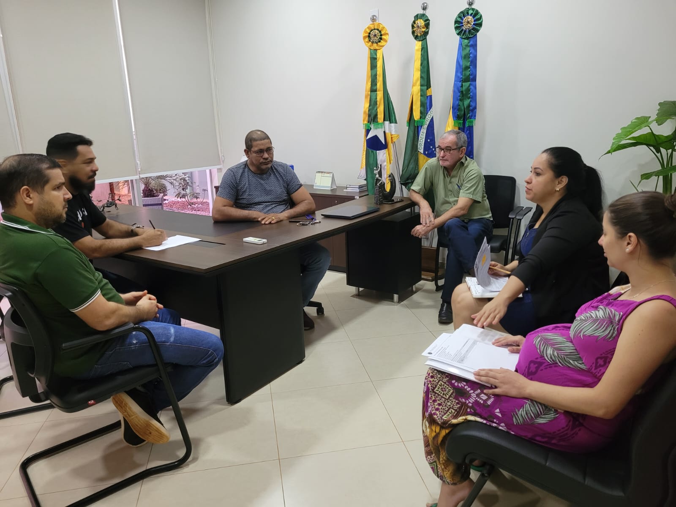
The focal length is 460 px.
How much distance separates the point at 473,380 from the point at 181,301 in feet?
5.53

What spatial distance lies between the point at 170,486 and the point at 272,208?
1.85 metres

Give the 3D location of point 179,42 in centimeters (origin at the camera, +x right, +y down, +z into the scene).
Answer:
(-165, -221, 483)

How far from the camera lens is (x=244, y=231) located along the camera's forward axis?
104 inches

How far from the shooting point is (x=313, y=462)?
1839 mm

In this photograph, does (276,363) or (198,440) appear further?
(276,363)

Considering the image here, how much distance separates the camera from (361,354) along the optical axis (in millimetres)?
2715

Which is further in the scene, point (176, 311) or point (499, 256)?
point (499, 256)

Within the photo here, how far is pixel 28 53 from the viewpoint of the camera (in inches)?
148

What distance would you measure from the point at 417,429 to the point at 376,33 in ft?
9.73

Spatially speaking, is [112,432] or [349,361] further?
[349,361]

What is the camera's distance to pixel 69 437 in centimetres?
205

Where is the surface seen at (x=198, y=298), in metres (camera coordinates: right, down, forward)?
(-0.71, 0.23, 2.34)

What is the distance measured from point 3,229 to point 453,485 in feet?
5.33

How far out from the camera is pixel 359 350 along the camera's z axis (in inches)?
109

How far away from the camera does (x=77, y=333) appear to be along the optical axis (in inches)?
62.1

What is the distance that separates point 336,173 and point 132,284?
2.50 m

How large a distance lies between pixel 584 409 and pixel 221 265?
4.62 ft

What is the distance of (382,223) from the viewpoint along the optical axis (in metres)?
3.30

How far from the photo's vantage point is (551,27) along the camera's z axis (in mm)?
3268

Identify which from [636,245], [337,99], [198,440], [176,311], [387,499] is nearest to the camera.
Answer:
[636,245]

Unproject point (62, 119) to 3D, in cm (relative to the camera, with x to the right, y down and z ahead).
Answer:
(-238, -116, 399)

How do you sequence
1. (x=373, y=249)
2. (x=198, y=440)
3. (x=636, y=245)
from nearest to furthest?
(x=636, y=245) → (x=198, y=440) → (x=373, y=249)
